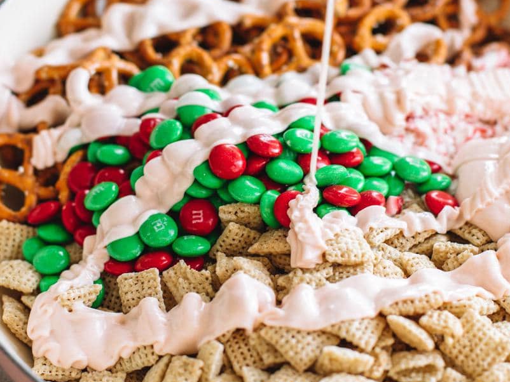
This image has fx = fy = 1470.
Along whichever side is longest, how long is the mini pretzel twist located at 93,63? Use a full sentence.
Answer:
At full length, the mini pretzel twist located at 93,63 measures close to 5 centimeters.
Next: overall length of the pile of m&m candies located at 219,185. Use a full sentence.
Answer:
A ruler laid along the pile of m&m candies located at 219,185 would read about 15 centimeters.
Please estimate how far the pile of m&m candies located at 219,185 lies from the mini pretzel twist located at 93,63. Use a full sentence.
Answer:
The pile of m&m candies located at 219,185 and the mini pretzel twist located at 93,63 sit about 9 centimeters from each other.
